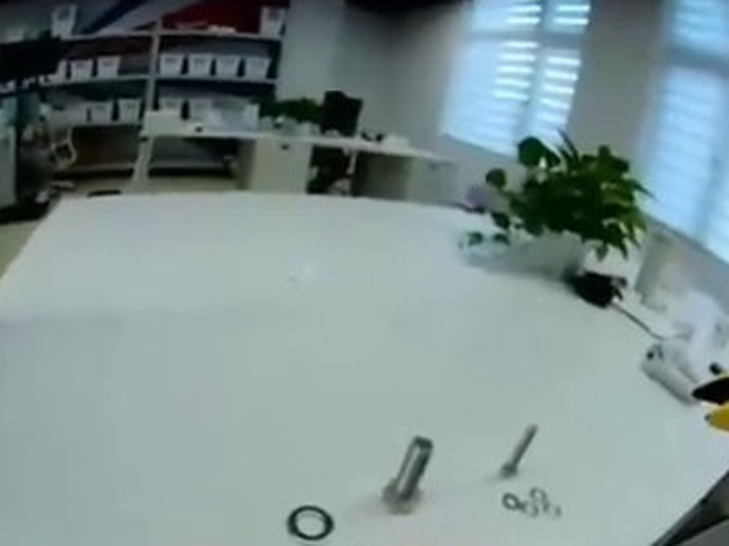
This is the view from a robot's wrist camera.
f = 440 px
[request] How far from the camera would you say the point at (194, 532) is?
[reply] 10.0 inches
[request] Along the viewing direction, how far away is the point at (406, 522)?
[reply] 12.1 inches
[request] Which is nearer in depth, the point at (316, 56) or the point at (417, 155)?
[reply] the point at (417, 155)
